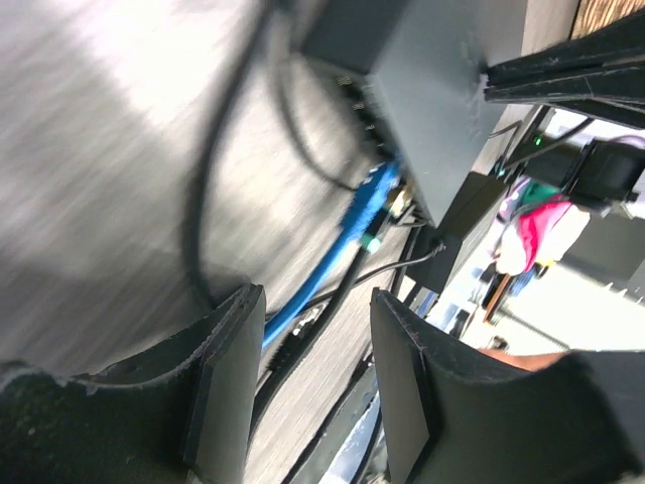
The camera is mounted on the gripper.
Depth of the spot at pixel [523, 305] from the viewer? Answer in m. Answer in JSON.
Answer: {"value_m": 3.775}
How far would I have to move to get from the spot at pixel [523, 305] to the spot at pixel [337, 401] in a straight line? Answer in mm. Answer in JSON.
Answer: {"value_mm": 3932}
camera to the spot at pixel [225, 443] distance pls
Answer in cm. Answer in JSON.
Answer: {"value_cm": 9.3}
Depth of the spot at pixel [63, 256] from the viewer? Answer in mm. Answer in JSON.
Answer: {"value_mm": 84}
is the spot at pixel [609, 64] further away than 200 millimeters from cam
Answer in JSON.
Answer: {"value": false}
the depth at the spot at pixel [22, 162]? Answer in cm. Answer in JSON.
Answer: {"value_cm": 6.9}
